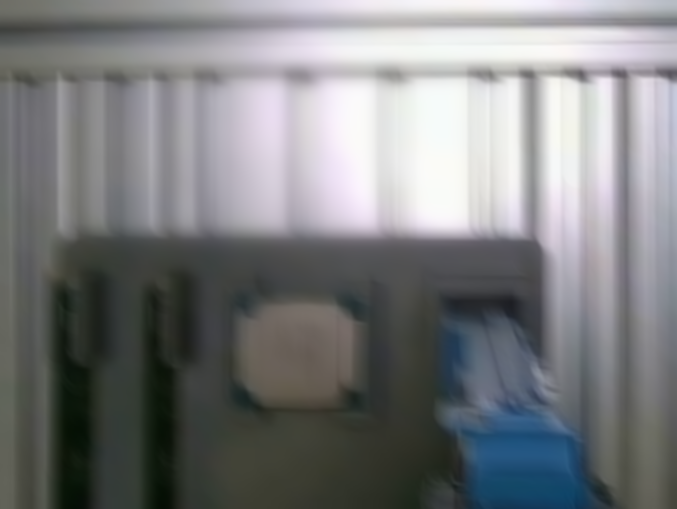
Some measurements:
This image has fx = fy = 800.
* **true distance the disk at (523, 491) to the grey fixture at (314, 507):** 10 inches
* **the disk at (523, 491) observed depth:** 4 inches
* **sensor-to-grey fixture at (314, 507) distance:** 14 inches
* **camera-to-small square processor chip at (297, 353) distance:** 13 inches
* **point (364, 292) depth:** 13 inches
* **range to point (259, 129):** 14 inches
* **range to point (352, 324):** 13 inches
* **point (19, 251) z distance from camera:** 14 inches
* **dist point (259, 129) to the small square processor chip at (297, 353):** 4 inches
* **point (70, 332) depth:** 13 inches
